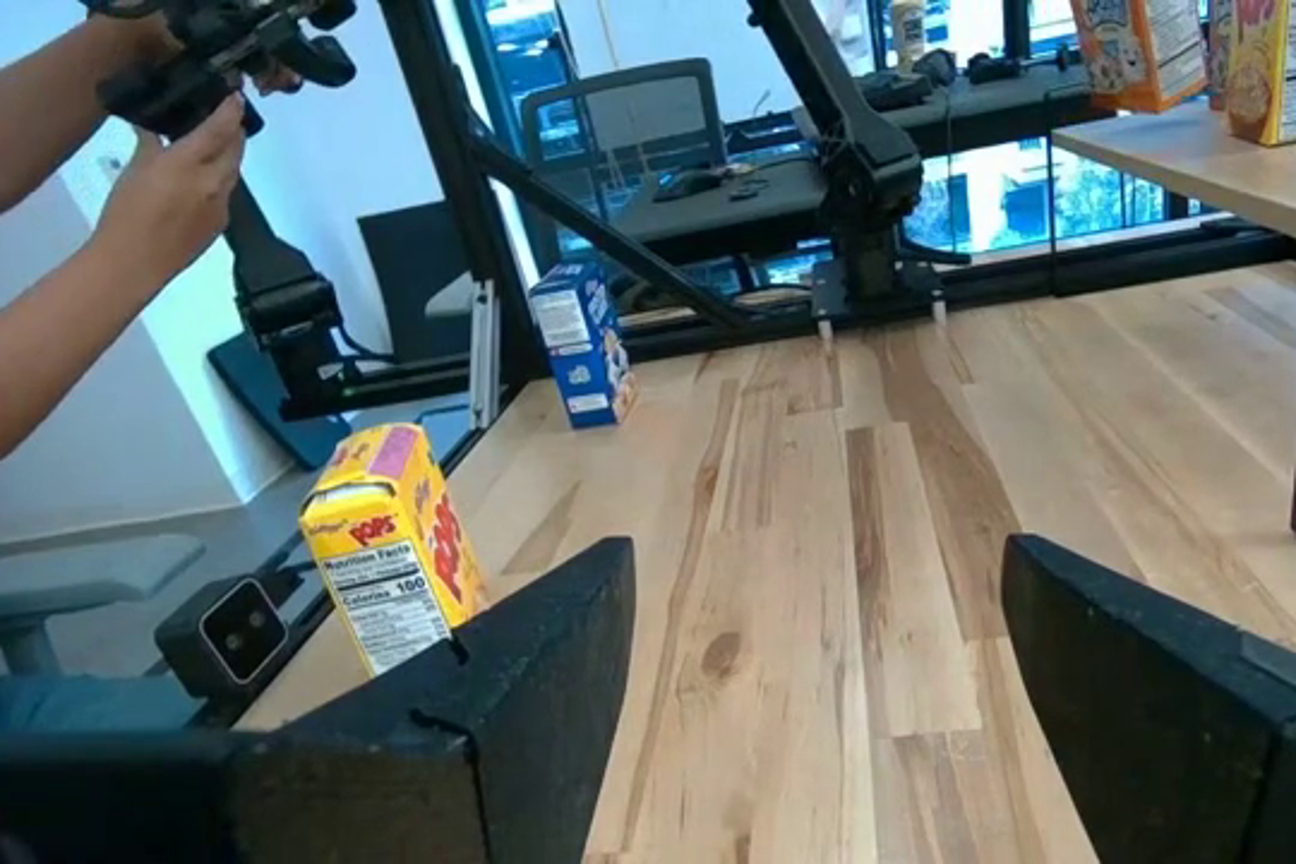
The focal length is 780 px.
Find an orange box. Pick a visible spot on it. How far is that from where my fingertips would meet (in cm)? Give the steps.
Where the fingertips would meet: pixel (832, 565), depth ≈ 10.9 cm
Orange box: pixel (1141, 37), depth ≈ 52.1 cm
Ahead = object depth - fingertip depth = 52.1 - 10.9 = 41.2 cm
Right of the fingertips ≈ 24.9 cm
Down from the fingertips ≈ -28.5 cm
Straight-line distance = √(ahead² + right² + down²) = √(41.2² + 24.9² + (-28.5)²) = 55.9 cm
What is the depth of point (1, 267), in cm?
236.9
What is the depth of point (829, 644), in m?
0.358
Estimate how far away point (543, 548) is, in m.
0.489
